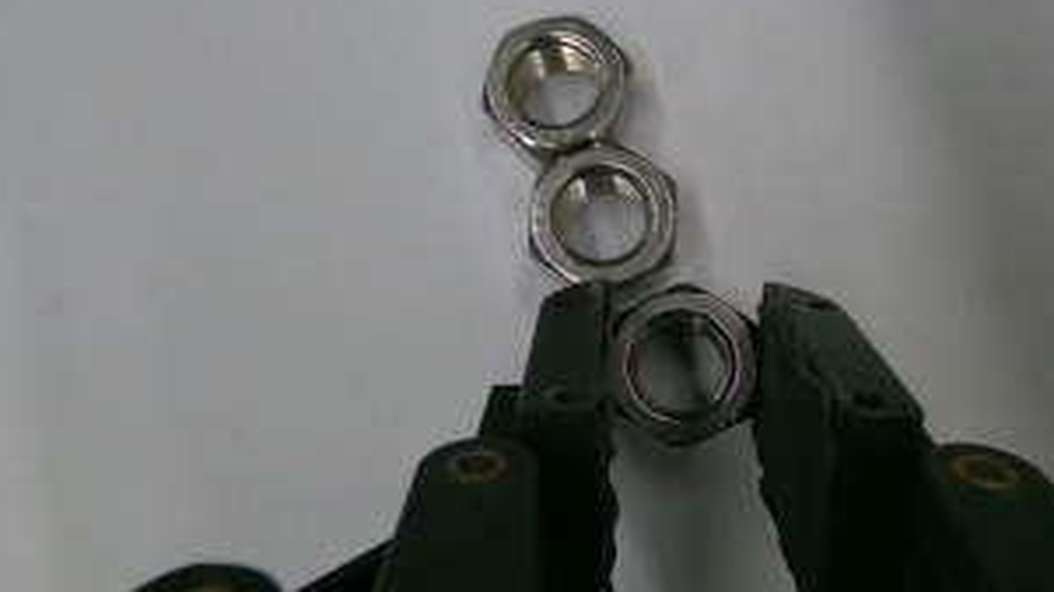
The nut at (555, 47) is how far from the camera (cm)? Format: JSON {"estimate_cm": 11.8}
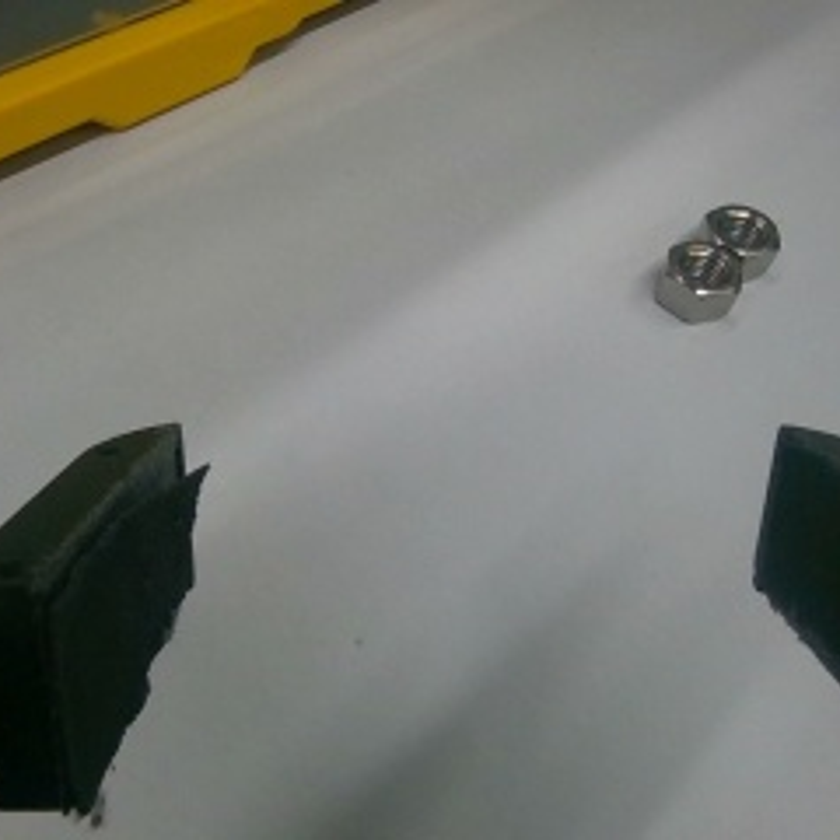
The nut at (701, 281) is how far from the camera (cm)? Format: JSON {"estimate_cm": 21.5}
